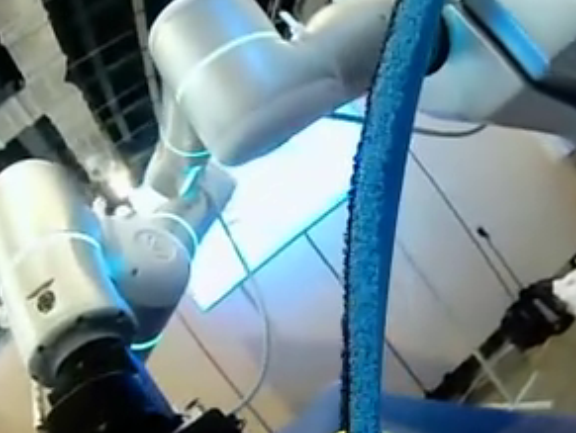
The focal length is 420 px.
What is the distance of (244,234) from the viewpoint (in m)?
1.765

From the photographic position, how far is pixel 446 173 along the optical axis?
2.385 meters

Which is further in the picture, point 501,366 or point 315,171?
point 501,366

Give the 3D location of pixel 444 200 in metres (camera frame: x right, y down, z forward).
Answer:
(0.914, -0.107, 2.349)

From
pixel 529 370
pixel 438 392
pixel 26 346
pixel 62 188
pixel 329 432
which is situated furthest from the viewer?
pixel 438 392

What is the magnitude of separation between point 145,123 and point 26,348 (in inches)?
234.82

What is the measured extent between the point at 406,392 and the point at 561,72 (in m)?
2.122

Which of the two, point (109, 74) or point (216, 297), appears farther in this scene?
point (109, 74)

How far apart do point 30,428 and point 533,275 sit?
3324 mm

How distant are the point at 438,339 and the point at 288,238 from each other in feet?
3.641

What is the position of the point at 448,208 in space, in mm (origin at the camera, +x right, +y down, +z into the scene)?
(936, -60, 2338)

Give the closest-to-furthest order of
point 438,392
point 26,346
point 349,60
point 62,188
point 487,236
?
point 26,346, point 62,188, point 349,60, point 438,392, point 487,236

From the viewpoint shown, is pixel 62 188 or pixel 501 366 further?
pixel 501 366

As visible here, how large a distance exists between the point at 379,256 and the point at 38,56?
5326mm

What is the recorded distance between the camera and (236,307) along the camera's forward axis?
2.160 metres

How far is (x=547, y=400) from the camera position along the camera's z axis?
1.375 meters

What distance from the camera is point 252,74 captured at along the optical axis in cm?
37.4

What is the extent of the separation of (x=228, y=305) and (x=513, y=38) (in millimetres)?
1991

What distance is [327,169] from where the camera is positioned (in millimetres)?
1702

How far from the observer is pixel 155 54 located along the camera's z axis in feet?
1.308

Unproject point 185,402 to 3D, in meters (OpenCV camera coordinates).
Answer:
(-0.585, 0.963, 2.041)

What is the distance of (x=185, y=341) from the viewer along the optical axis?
2.120 metres

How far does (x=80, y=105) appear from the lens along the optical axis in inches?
195.59
